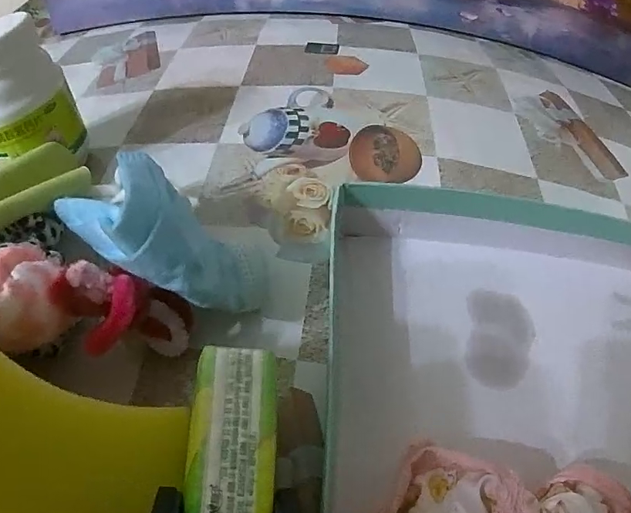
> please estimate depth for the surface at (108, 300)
5.8 in
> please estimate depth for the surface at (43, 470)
3.6 in
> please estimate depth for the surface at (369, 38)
14.2 in
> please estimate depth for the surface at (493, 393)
6.6 in
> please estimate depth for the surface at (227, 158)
10.1 in
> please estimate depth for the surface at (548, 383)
6.7 in
